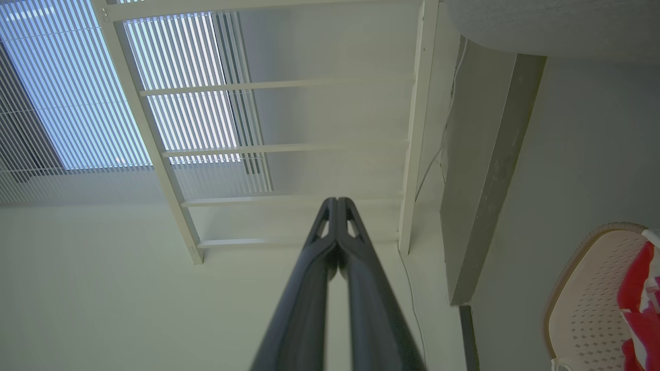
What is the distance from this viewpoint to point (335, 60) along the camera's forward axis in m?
0.89

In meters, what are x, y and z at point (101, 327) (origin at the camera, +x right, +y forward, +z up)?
(-0.908, 0.952, -0.567)

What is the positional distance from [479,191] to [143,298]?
4.231 feet

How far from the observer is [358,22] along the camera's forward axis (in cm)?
82.9

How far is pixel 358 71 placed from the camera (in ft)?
2.97

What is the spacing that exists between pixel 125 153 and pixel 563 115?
60.86 inches

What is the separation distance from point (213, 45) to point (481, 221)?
38.38 inches

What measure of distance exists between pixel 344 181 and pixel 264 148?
39.5 centimetres

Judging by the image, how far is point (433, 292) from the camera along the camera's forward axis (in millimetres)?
957

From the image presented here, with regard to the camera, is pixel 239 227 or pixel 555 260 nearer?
pixel 555 260

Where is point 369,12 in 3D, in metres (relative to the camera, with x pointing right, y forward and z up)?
(0.134, 0.814, 0.570)

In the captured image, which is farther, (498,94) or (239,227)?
(239,227)

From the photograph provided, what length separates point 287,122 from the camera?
1.00 m

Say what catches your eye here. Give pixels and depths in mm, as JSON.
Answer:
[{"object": "basket", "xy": [583, 294], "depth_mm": 395}]

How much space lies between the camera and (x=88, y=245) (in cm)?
106.8

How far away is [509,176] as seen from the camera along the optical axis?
2.227ft

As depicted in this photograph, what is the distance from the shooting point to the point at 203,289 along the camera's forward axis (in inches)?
38.90
